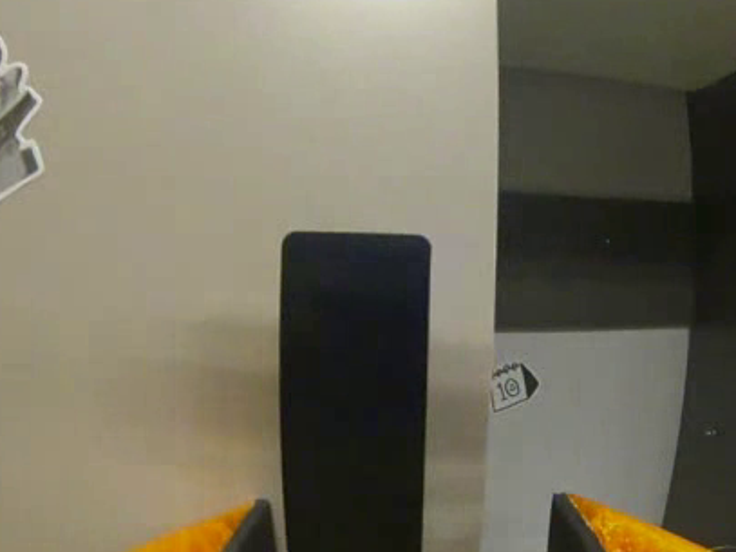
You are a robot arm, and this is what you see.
Camera-to-black vertical bar handle at [355, 466] range? Roughly is fine.
107 millimeters
between the spot at [165, 35] and the spot at [604, 435] which is further from camera
The spot at [604, 435]
What depth does the camera see the spot at [612, 22] at? Roughly is fine.
298 millimeters
depth of the spot at [657, 203] relative to the spot at [225, 437], how much more
Roughly is fine.
289 millimeters
